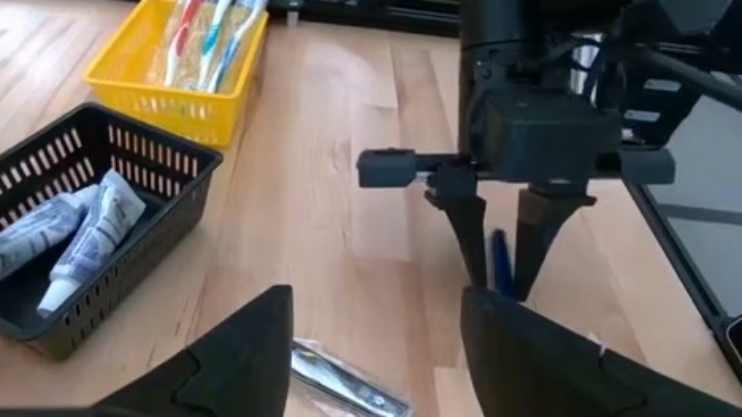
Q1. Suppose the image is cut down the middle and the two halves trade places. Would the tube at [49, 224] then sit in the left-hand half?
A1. No

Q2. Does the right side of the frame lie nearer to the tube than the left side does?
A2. No

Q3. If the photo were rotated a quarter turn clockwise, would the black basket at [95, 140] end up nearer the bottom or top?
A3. Top

